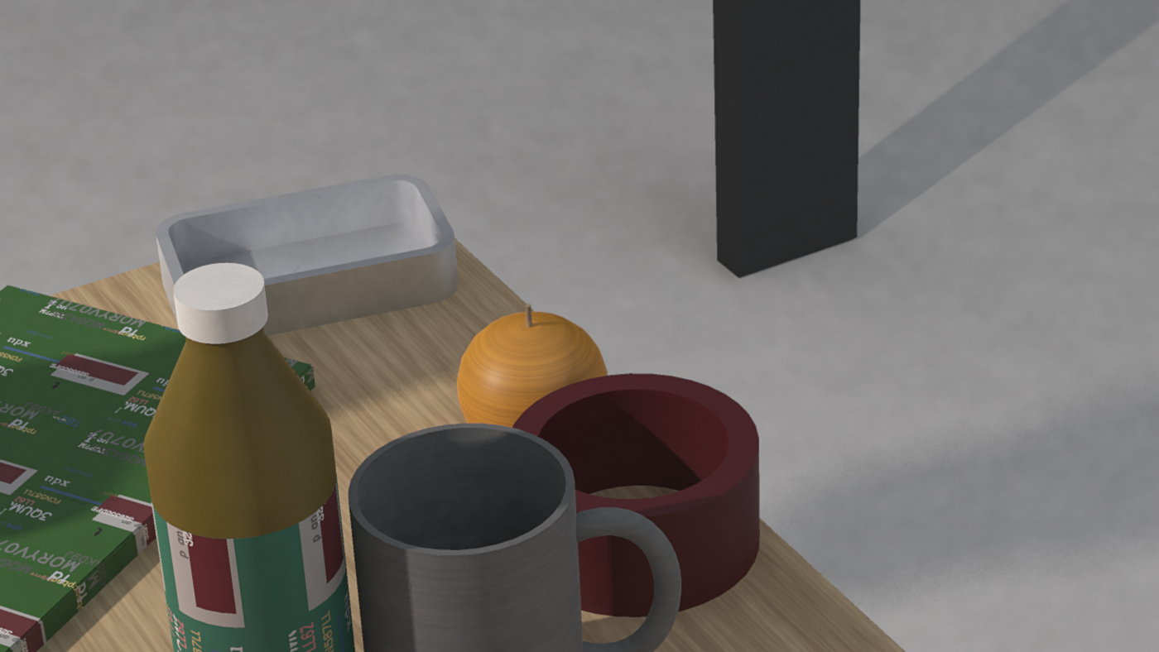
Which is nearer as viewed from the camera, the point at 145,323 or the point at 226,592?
the point at 226,592

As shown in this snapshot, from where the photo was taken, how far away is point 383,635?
0.996 metres

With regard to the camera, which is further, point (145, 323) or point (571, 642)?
point (145, 323)

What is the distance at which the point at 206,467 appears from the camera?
93.8 cm

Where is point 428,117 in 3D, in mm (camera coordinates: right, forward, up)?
(-169, 3157, 234)

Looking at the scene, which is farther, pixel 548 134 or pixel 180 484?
pixel 548 134

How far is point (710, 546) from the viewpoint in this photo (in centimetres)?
108.8

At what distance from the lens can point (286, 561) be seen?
959 mm

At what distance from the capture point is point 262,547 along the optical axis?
37.47 inches

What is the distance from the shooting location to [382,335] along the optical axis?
1.275m

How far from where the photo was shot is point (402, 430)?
1.210 meters

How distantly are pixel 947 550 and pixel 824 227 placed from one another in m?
0.516

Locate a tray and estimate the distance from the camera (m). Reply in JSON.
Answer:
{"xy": [324, 250], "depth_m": 1.335}

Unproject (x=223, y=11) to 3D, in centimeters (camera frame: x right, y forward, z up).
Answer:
(-43.0, 340.6, 37.9)

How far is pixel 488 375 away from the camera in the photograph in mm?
1157

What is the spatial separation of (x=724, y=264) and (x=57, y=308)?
5.286ft

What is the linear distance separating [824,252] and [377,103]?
23.60 inches

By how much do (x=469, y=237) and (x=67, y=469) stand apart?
1763mm
